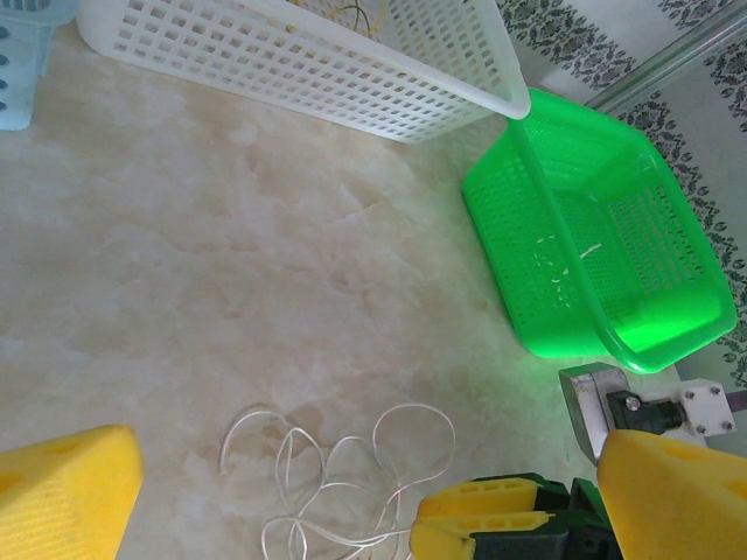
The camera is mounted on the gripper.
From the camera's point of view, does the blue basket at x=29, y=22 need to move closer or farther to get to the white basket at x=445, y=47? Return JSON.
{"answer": "farther"}
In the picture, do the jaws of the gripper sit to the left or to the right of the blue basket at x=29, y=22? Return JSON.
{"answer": "right"}
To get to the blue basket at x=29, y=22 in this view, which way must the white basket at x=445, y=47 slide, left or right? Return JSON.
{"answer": "left"}
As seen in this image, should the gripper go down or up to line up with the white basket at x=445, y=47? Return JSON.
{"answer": "up"}
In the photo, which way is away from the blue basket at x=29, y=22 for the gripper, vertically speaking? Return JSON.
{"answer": "down"}
